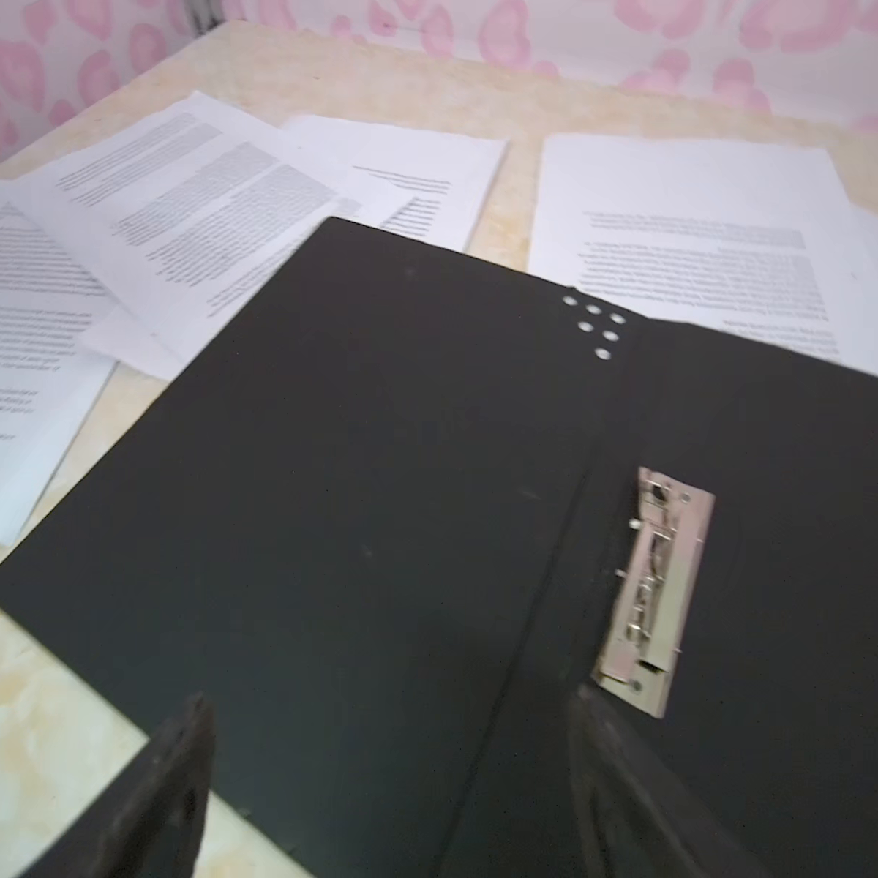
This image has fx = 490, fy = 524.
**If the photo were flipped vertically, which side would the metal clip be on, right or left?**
right

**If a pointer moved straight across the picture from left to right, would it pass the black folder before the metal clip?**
yes

